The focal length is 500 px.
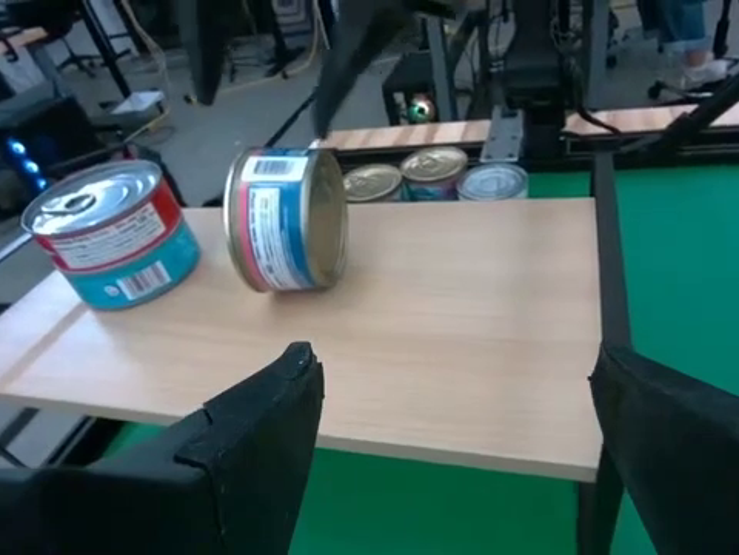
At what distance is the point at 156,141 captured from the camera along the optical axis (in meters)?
3.472

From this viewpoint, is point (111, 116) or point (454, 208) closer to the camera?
point (454, 208)

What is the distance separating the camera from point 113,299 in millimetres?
337

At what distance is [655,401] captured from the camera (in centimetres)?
7.7

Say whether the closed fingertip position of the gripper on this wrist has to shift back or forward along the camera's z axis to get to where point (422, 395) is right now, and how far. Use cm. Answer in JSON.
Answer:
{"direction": "forward", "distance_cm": 12.3}

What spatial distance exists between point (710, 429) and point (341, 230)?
25.8cm

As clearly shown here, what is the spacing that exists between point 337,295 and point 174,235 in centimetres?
12.3

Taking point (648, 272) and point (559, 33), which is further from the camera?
point (559, 33)

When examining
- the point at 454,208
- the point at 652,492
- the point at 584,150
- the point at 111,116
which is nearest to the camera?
the point at 652,492

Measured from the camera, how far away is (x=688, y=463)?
70mm

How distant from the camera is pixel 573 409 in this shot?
203 mm

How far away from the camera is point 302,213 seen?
262 mm

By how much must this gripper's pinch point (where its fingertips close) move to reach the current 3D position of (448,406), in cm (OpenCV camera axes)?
(1.7, 3.8, 11.4)

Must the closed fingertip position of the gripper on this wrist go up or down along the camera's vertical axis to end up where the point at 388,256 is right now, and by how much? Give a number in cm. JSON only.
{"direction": "up", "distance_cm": 3.3}

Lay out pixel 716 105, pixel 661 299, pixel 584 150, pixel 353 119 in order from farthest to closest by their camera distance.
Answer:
pixel 353 119 → pixel 584 150 → pixel 716 105 → pixel 661 299

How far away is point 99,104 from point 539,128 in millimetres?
4144

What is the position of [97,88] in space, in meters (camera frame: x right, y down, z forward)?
(-2.132, -1.487, 4.105)

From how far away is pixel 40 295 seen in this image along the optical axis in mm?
383

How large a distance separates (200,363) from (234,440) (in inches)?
9.25

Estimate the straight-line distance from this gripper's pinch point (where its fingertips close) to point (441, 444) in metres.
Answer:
0.113

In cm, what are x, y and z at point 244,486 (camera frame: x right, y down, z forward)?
(-1.7, 2.8, 6.8)

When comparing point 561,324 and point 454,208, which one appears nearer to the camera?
point 561,324

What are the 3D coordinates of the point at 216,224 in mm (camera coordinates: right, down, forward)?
(-120, -42, 405)

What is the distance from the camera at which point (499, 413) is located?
212 millimetres

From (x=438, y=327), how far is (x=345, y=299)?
6.3cm

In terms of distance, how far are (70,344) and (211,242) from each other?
11.3 cm

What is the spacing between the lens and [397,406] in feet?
0.754
